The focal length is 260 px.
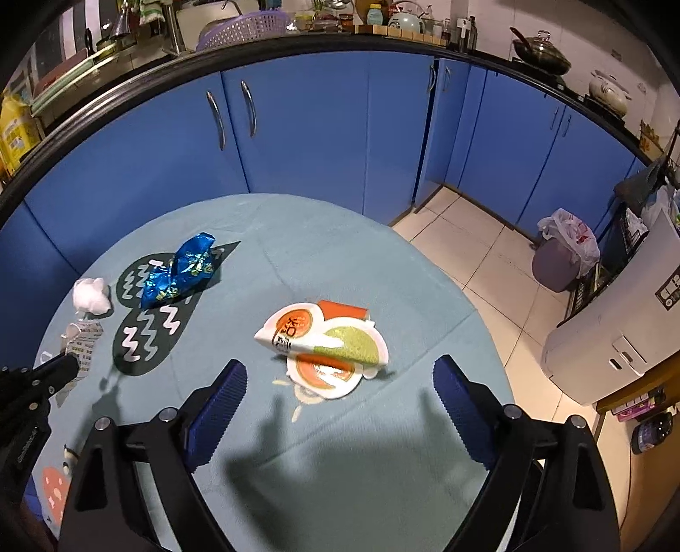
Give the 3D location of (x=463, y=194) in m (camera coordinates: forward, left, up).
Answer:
(1.244, -0.671, 0.512)

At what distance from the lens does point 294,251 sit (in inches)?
9.24

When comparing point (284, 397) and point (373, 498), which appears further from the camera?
point (284, 397)

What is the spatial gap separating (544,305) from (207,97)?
4.224ft

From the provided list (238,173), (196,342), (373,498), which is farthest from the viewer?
(238,173)

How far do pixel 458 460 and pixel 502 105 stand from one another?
4.130 feet

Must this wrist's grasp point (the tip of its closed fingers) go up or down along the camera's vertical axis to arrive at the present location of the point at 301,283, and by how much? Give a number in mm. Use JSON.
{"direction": "up", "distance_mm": 41}

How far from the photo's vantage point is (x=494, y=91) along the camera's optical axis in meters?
0.731

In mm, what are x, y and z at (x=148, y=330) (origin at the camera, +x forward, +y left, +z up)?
(186, 172, -38)

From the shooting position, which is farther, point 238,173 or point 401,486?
point 238,173

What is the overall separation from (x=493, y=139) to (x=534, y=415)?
3.782ft

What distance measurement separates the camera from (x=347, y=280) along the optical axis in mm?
213

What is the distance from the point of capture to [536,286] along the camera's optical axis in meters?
0.923

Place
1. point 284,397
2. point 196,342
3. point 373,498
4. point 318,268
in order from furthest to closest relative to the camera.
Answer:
point 318,268, point 196,342, point 284,397, point 373,498

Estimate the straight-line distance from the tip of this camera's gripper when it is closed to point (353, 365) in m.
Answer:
0.022

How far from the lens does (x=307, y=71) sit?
14.76 inches

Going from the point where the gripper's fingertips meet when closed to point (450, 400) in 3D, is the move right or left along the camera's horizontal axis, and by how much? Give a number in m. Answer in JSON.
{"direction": "right", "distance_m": 0.043}

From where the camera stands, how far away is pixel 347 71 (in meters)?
0.432

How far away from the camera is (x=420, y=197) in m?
1.123

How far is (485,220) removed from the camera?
45.62 inches

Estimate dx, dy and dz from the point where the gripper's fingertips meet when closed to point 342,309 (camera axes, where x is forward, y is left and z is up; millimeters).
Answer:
(24, -1, 24)

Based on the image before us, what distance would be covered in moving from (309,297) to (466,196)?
4.469 ft

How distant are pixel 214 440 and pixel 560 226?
1.173 m

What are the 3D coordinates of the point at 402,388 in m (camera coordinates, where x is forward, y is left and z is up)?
(0.160, -0.041, -0.066)

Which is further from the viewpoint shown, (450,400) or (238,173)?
(238,173)

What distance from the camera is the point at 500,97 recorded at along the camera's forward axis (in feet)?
2.383

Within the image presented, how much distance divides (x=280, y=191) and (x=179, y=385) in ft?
1.576
